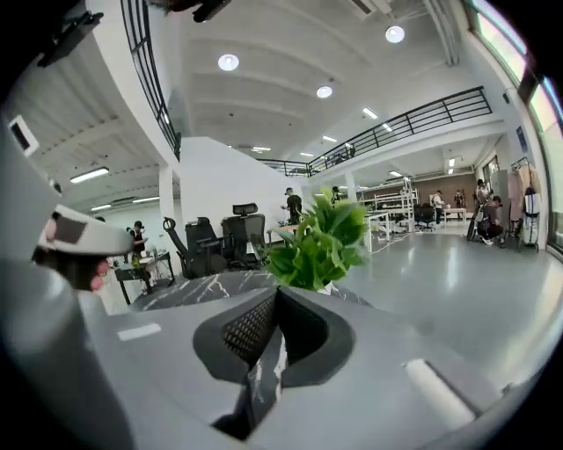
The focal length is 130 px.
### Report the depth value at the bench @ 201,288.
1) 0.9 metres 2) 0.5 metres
2

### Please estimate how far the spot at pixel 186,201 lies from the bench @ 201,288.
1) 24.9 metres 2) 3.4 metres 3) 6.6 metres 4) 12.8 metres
2

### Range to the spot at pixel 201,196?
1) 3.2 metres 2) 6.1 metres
1

